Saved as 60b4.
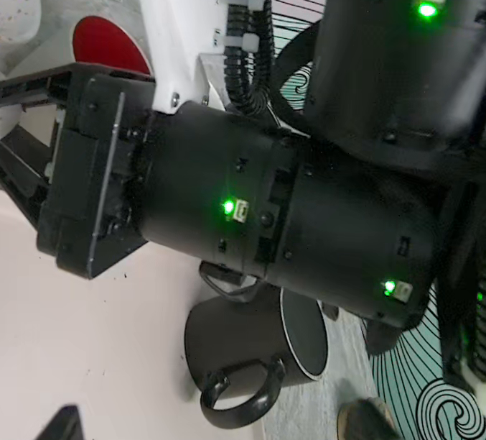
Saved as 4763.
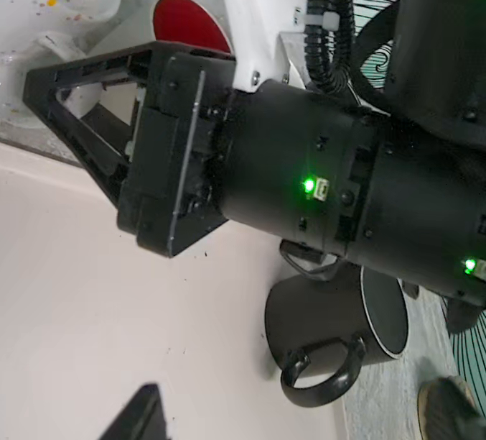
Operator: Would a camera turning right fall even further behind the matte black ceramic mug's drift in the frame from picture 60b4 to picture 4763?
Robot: no
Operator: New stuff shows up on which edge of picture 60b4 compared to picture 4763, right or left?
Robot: right
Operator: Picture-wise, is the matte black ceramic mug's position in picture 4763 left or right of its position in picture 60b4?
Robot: right
